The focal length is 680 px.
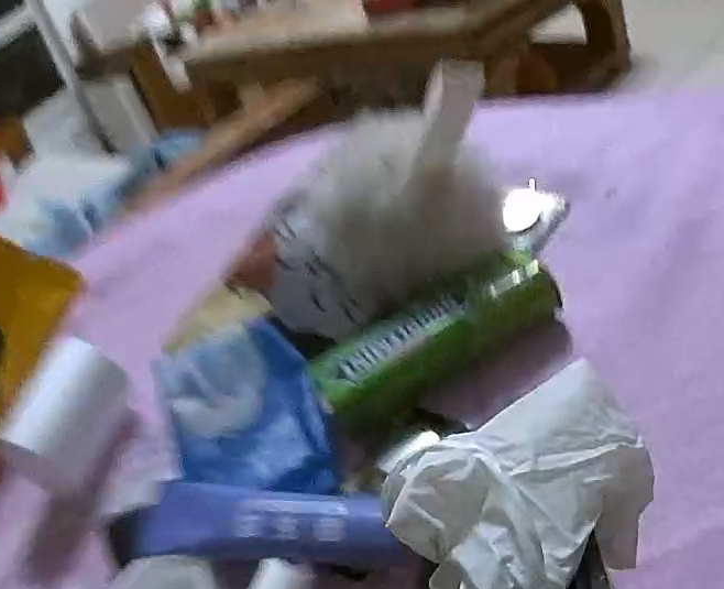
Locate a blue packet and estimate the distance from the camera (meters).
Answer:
[243,415], 0.197 meters

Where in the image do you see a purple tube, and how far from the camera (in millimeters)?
[263, 522], 159 millimeters

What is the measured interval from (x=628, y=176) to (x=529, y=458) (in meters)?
0.191

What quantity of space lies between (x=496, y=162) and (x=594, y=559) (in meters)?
0.236

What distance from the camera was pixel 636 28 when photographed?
96.02 inches

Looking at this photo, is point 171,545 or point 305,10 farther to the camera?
point 305,10

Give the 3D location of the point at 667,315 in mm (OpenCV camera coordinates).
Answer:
(93, 5, 196)

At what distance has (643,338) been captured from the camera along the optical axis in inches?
7.58

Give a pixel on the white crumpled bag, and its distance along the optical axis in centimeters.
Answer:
(524, 516), 9.9 centimeters

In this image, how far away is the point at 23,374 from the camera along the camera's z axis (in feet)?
0.988

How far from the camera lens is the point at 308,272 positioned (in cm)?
22.2

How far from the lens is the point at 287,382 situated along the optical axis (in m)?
0.201

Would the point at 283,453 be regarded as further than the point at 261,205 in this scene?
No

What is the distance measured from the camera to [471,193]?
8.58 inches

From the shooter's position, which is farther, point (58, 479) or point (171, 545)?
point (58, 479)

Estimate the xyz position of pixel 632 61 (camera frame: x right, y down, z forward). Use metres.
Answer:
(0.905, -0.853, 2.180)

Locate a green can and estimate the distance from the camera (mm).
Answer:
(440, 334), 199 mm

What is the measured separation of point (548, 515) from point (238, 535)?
0.088 m

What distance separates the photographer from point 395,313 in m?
0.214

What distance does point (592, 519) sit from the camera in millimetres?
99

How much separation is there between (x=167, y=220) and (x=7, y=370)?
143mm
